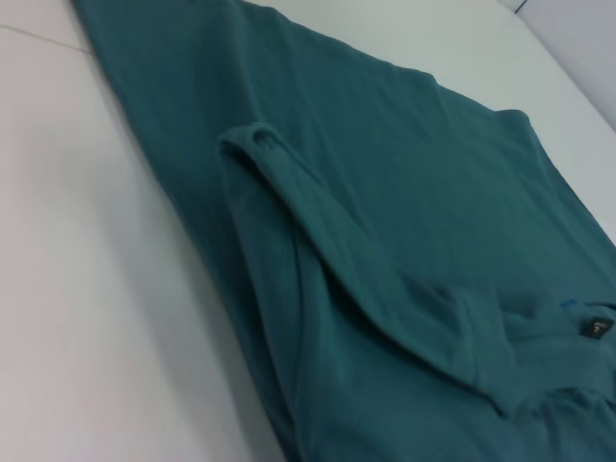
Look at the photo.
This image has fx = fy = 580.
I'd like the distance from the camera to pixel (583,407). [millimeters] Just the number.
352

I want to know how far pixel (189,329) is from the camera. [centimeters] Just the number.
23.7

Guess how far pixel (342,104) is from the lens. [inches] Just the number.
17.7

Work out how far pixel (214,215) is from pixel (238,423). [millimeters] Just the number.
103

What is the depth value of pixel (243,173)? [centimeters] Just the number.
23.4

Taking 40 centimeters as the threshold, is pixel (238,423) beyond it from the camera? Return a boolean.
False

